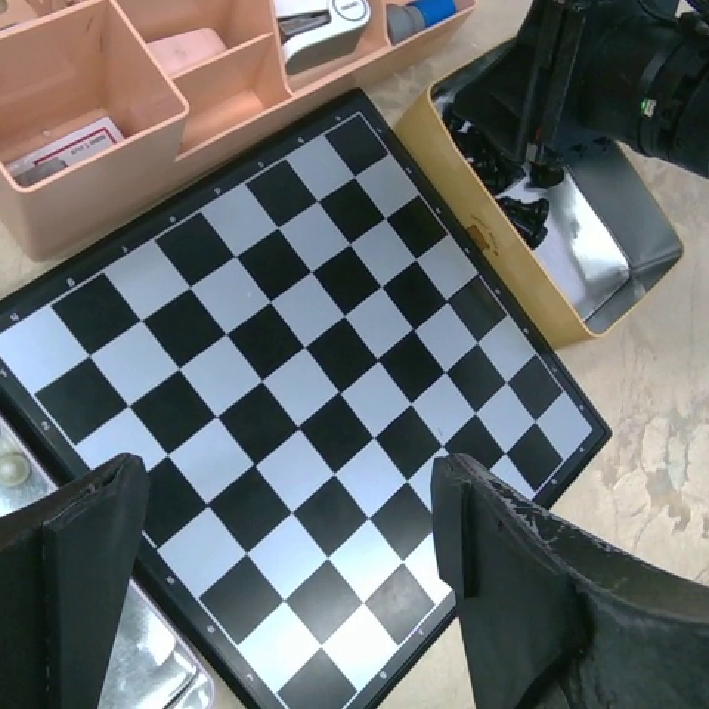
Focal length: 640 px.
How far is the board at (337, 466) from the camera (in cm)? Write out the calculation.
True size ≈ 27.8 cm
Endpoints: (152, 212), (448, 618)
Size in the image = √((448 - 152)² + (618 - 212)²) = 502 px
Distance from the camera = focal length · true size / size in the image = 640 · 27.8 / 502 = 35.4 cm
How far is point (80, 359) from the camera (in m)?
0.313
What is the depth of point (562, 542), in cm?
9.2
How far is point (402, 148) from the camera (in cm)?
40.6
